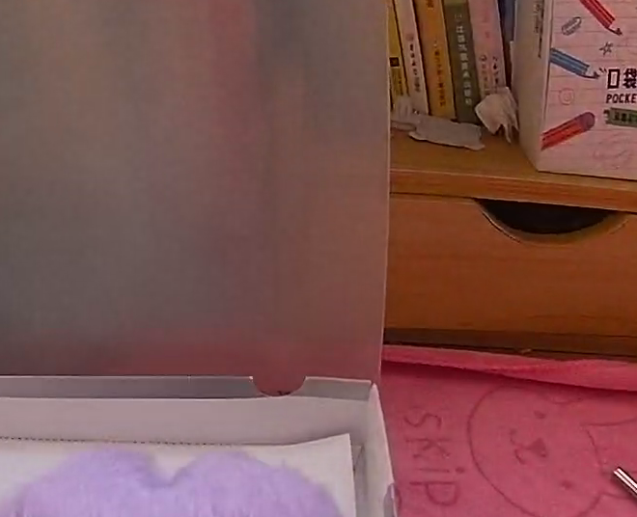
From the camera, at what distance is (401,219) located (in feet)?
1.07

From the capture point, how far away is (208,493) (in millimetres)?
122

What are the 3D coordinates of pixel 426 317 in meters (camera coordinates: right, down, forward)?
(0.053, 0.028, 0.348)

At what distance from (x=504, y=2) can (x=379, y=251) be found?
0.16 metres

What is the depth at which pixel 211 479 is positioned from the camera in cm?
12.6

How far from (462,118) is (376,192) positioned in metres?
0.11

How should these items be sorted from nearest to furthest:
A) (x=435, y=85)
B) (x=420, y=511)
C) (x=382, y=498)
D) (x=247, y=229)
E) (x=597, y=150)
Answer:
(x=382, y=498) < (x=420, y=511) < (x=247, y=229) < (x=597, y=150) < (x=435, y=85)

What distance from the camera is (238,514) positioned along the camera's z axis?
119 mm

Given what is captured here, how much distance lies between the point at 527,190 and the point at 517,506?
140 millimetres

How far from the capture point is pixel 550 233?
1.108 ft

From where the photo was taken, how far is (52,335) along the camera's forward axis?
0.30 meters

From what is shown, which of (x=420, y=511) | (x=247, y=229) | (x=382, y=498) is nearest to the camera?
(x=382, y=498)

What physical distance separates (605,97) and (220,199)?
0.18 meters

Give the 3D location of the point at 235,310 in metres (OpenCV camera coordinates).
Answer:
(-0.035, 0.022, 0.301)

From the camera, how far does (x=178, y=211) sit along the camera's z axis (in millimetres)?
293

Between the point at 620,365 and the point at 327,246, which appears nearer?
the point at 327,246

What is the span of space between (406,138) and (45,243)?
18.0cm

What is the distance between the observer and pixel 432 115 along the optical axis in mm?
374

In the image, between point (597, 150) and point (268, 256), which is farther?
point (597, 150)

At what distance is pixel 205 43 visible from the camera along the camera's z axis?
27.6 centimetres

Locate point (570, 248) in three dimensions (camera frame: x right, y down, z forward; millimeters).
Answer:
(122, -8, 333)

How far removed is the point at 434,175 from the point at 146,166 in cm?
12.8

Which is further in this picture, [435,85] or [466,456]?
[435,85]
